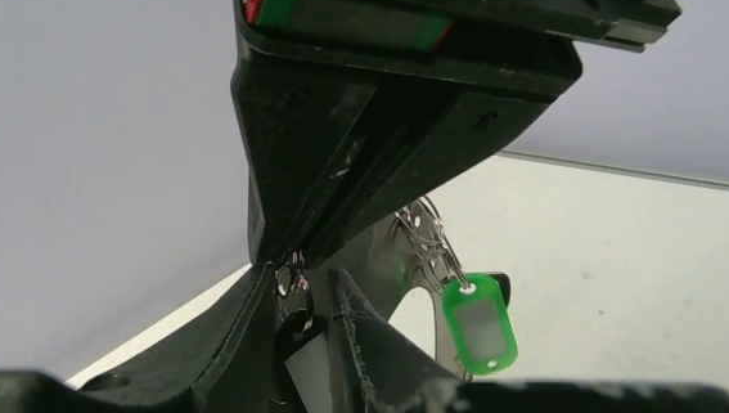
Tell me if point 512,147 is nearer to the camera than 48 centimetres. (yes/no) no
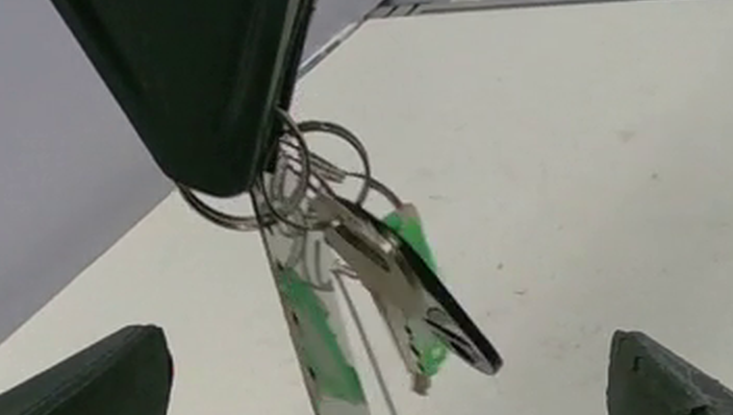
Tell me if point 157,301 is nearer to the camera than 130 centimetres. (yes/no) yes
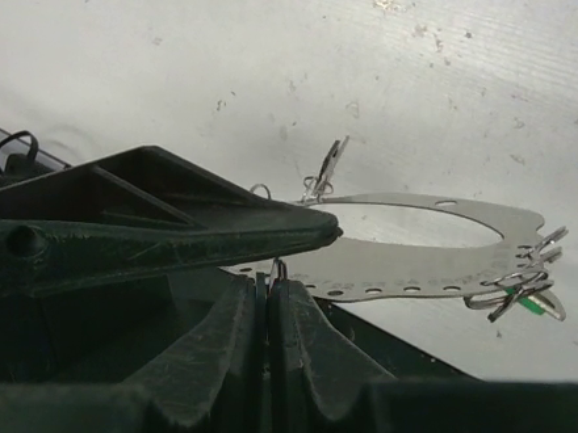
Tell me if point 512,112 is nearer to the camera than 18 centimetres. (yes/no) no
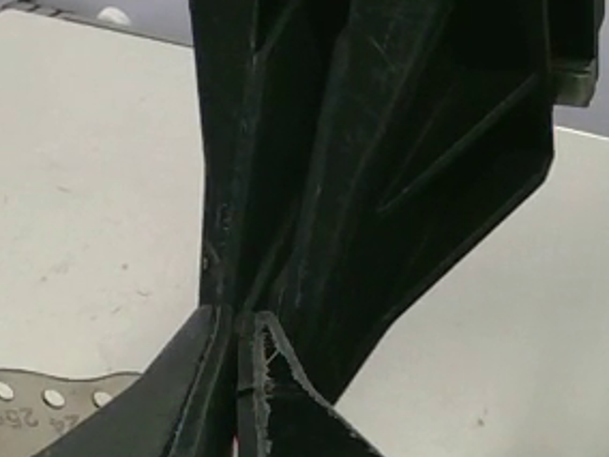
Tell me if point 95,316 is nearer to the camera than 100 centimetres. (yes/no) yes
